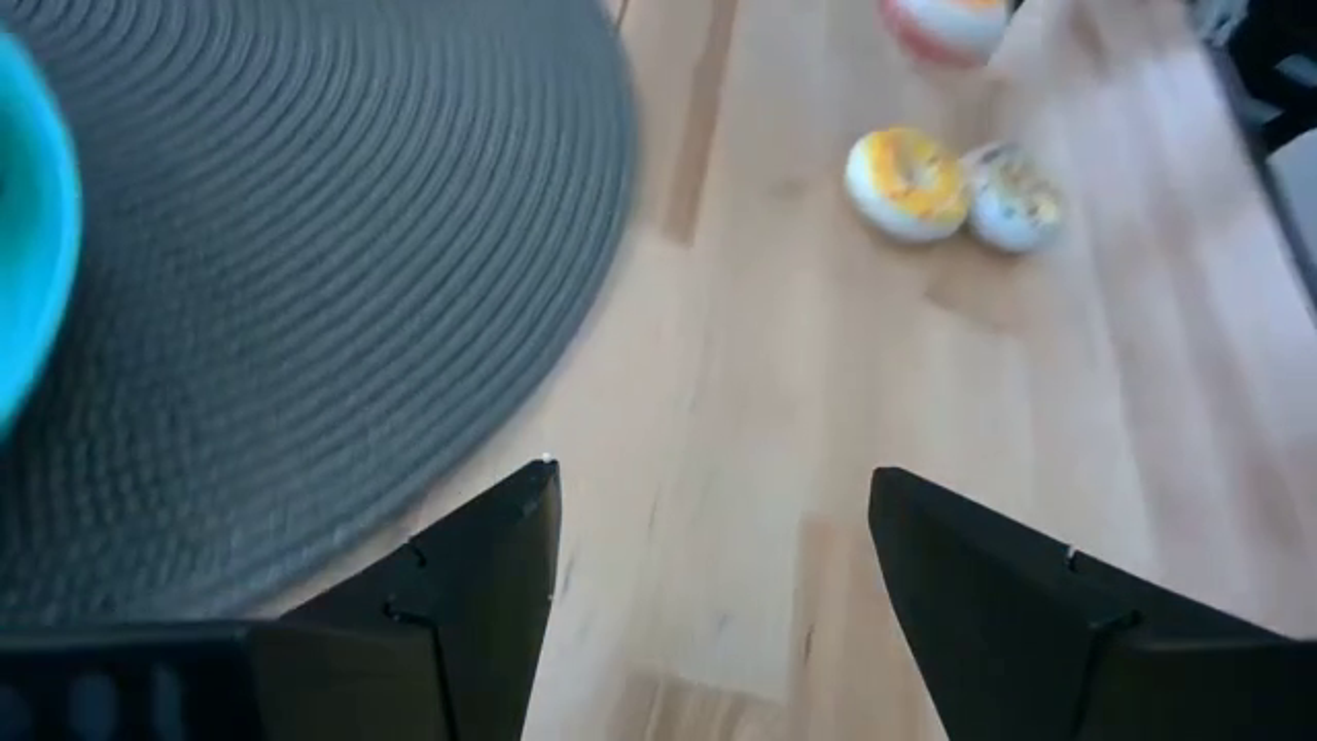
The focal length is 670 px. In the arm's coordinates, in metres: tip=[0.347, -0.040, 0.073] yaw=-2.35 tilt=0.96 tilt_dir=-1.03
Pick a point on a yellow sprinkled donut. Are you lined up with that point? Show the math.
Yellow sprinkled donut: pixel (902, 171)
Spot straight below the gripper: (618, 590)
Error right in the image ≈ 0.094 m
Error up in the image ≈ 0.151 m
Image right, in the arm's axes = (cos(yaw), sin(yaw)) = (cos(-2.35), sin(-2.35)) = (-0.703, -0.711)
Image up, in the arm's axes = (-sin(yaw), cos(yaw)) = (0.711, -0.703)
Move = error right × image right + error up × image up = 0.094 × (-0.703, -0.711) + 0.151 × (0.711, -0.703) = (0.041, -0.173) m
New position = tip + move = (0.347, -0.040) + (0.041, -0.173) = (0.388, -0.213) m
Length of the move = √(0.041² + (-0.173)²) = 0.178 m
Lined up (within 0.02 m)? 0.178 ≥ 0.02, so no
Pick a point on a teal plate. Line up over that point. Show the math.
Teal plate: pixel (38, 163)
Spot straight below the gripper: (618, 590)
Error right in the image ≈ -0.137 m
Error up in the image ≈ 0.069 m
Image right, in the arm's axes = (cos(yaw), sin(yaw)) = (cos(-2.35), sin(-2.35)) = (-0.703, -0.711)
Image up, in the arm's axes = (-sin(yaw), cos(yaw)) = (0.711, -0.703)
Move = error right × image right + error up × image up = -0.137 × (-0.703, -0.711) + 0.069 × (0.711, -0.703) = (0.145, 0.049) m
New position = tip + move = (0.347, -0.040) + (0.145, 0.049) = (0.492, 0.009) m
Length of the move = √(0.145² + 0.049²) = 0.153 m
Lined up before the move (within 0.02 m)? 0.153 ≥ 0.02, so no
